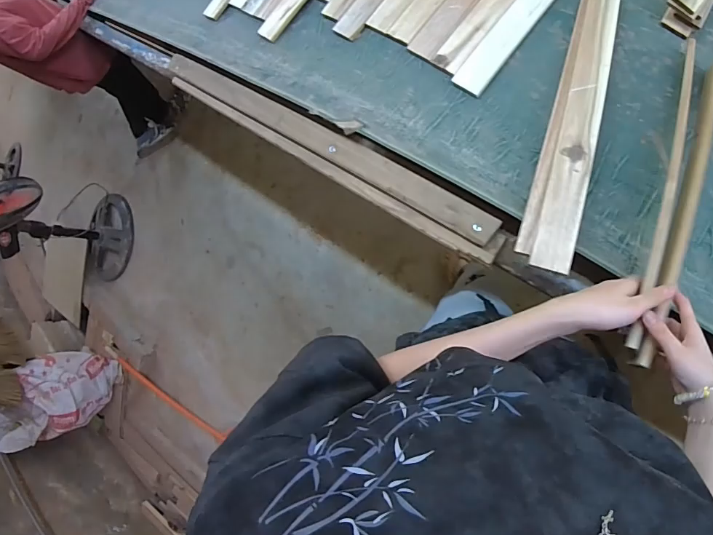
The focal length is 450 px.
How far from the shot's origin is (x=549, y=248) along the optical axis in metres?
0.444

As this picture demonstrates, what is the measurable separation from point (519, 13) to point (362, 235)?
3.175 feet

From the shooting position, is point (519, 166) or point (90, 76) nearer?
point (519, 166)

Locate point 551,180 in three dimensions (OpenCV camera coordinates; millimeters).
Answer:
(214, -98, 456)

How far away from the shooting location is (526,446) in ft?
0.617

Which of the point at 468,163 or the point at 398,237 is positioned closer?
the point at 468,163

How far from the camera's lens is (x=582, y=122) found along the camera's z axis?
17.70 inches

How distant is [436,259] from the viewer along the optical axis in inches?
52.41

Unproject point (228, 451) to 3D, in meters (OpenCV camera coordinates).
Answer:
(-0.071, 0.093, 0.212)

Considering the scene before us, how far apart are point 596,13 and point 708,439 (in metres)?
0.538

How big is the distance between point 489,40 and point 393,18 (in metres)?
0.158

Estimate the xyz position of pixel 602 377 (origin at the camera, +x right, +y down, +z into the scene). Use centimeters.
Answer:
(24.8, 11.8, 40.2)

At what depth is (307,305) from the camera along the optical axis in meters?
1.506

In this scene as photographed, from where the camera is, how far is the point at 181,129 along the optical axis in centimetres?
177.6

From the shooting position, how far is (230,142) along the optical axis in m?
1.672

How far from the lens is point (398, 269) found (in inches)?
54.14

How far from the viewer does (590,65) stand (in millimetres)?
455

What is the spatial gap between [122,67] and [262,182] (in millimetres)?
754

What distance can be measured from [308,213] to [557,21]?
1.116 meters

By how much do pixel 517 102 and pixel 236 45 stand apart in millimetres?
500
